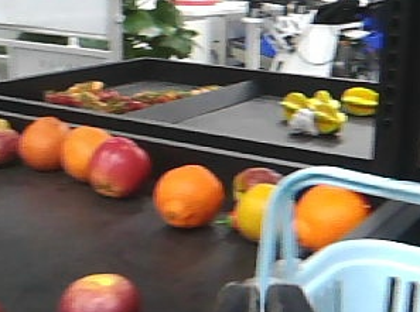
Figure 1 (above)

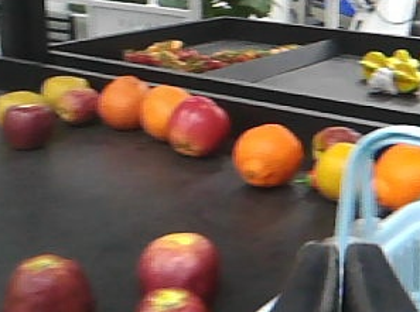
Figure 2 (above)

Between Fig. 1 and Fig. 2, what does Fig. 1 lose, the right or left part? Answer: left
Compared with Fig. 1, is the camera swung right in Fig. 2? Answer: no
